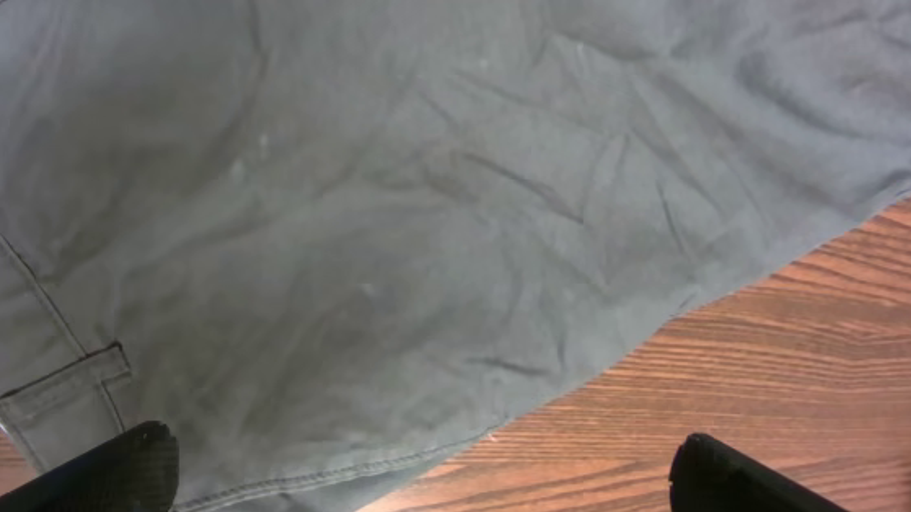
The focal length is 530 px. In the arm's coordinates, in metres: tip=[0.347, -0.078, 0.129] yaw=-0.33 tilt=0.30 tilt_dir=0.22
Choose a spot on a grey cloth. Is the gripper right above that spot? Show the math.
Grey cloth: pixel (320, 204)
Where the gripper would land: (344, 250)
Error right in the image ≈ -0.010 m
Error up in the image ≈ 0.020 m
Image right, in the arm's axes = (cos(yaw), sin(yaw)) = (cos(-0.33), sin(-0.33)) = (0.946, -0.324)
Image up, in the arm's axes = (-sin(yaw), cos(yaw)) = (0.324, 0.946)
Move = error right × image right + error up × image up = -0.010 × (0.946, -0.324) + 0.020 × (0.324, 0.946) = (-0.003, 0.022) m
Goal = tip + move = (0.347, -0.078) + (-0.003, 0.022) = (0.344, -0.056) m
Length of the move = √((-0.003)² + 0.022²) = 0.022 m
Lined up (within 0.02 m)? 0.022 ≥ 0.02, so no
